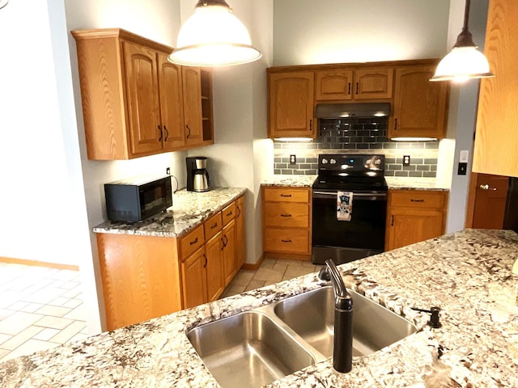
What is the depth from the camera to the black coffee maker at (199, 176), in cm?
362.3
